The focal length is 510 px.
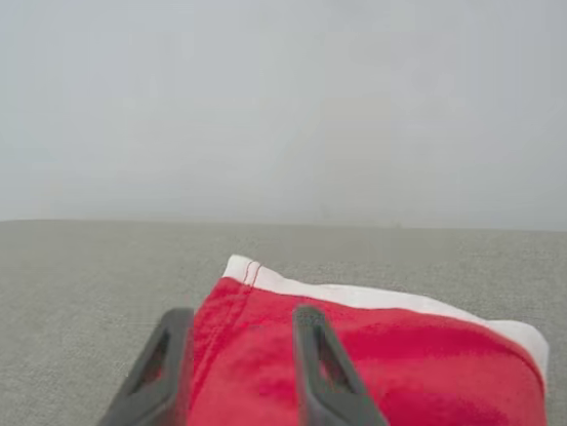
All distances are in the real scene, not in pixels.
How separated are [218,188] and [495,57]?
1.082 feet

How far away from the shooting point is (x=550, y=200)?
0.513 metres

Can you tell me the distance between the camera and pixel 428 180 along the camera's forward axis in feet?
1.794

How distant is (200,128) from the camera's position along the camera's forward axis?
2.012 feet

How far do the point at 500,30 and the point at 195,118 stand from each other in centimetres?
32.4

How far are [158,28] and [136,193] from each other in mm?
216

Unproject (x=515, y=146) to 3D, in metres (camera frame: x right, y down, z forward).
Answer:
(0.219, -0.061, 0.504)

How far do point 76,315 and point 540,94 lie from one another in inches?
17.19

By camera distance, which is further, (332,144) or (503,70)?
(332,144)

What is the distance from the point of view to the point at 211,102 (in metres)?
0.594

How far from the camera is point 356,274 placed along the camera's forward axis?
0.338 m

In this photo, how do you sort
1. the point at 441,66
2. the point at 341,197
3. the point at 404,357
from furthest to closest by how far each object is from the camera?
1. the point at 341,197
2. the point at 441,66
3. the point at 404,357

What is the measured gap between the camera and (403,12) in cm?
48.8

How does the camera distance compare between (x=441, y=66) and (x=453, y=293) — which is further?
(x=441, y=66)

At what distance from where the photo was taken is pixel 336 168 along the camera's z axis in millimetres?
577

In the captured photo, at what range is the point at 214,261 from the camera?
15.53 inches

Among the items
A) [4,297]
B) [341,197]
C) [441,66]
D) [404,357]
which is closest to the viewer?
[404,357]

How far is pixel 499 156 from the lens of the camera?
512 mm

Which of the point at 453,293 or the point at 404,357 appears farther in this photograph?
the point at 453,293

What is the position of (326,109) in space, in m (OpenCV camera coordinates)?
(0.044, -0.105, 0.551)

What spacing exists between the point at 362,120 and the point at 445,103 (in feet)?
0.267

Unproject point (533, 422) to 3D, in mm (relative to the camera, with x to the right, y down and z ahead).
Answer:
(91, 75, 173)

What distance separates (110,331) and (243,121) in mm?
323
